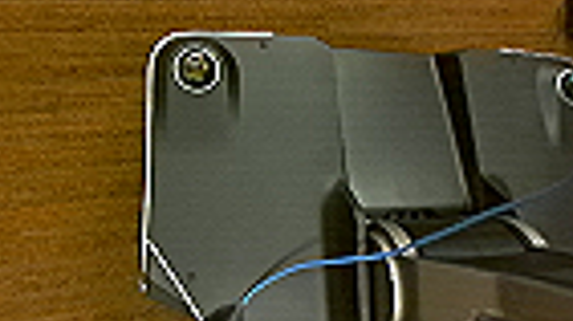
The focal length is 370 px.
### Tell me whether point [400, 144] is closer to the camera than the floor at [42, 176].
A. Yes
B. No
A.

### Tell me whether point [50, 2] is closer to the camera than point [355, 205].
A. No
B. Yes
A.

### Tell me whether point [444, 237] is closer to the camera than point [258, 50].
A. Yes
B. No
A.

### Tell me whether point [26, 188] is closer to the camera than point [229, 266].
A. No
B. Yes
A.

### Please determine how far apart the floor at [42, 176] and point [400, 144] are.
A. 598 mm
B. 973 mm
C. 1585 mm
A.

### I'd like to know the distance between point [258, 50] and point [50, 2].
A. 4110 mm
B. 472 mm
C. 1998 mm
D. 971 mm
B.

### need distance point [444, 237] to point [26, 188]
A. 666 mm
B. 1035 mm
A.

